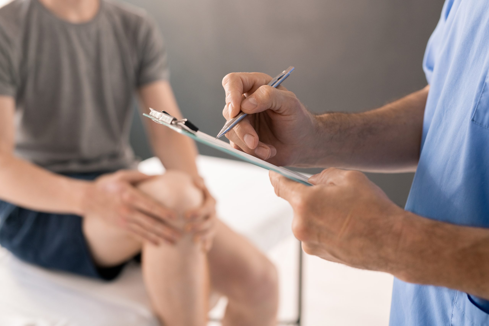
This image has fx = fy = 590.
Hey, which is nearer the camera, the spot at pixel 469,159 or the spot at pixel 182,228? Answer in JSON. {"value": "spot at pixel 469,159"}
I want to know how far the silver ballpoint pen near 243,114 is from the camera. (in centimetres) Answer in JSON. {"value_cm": 84}
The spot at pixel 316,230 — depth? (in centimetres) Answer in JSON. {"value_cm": 75}
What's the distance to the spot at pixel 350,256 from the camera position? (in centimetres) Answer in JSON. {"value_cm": 74}
